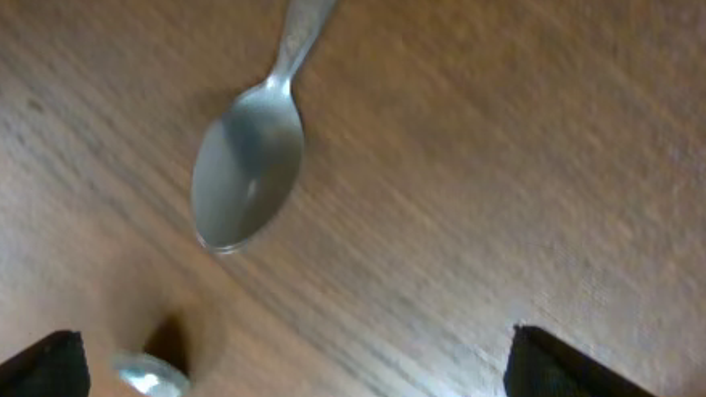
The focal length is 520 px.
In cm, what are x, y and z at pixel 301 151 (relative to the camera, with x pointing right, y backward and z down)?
(-1.5, -14.8, -1.3)

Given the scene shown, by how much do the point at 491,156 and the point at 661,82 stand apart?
0.142ft

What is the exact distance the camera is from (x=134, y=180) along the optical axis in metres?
0.156

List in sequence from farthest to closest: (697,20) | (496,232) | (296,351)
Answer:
(296,351) → (496,232) → (697,20)

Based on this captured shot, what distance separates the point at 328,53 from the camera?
137 mm

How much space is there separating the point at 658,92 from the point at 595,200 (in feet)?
0.102

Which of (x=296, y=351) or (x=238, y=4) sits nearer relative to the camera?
(x=238, y=4)

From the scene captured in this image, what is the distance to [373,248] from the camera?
0.158m

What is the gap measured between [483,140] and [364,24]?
4.4 cm

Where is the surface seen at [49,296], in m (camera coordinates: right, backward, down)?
(-0.108, -0.177, 0.035)

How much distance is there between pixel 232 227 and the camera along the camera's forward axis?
6.20 inches

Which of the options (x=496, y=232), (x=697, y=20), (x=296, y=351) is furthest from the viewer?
(x=296, y=351)

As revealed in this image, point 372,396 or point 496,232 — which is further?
point 372,396

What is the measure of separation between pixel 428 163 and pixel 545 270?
47 mm

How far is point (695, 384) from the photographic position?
167mm

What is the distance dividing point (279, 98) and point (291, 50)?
0.045 feet

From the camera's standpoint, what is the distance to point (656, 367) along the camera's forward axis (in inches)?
6.52

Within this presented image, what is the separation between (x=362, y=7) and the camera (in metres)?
0.132

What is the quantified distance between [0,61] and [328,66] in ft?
0.326

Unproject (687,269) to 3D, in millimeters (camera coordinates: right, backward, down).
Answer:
(91, -152, 19)

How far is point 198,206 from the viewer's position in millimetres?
156

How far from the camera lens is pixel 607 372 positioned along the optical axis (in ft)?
0.259

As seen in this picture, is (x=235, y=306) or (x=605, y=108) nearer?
(x=605, y=108)
